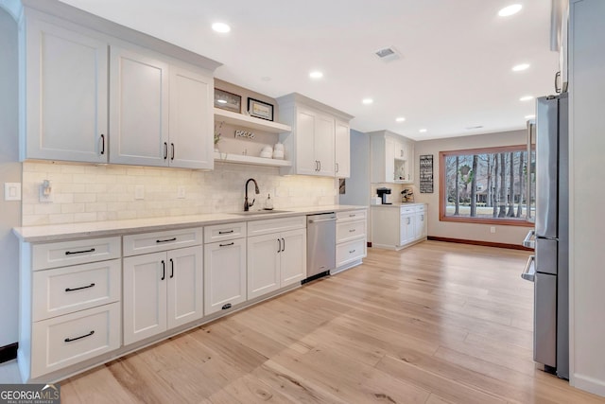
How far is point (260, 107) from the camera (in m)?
3.609
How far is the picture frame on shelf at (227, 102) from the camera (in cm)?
325.2
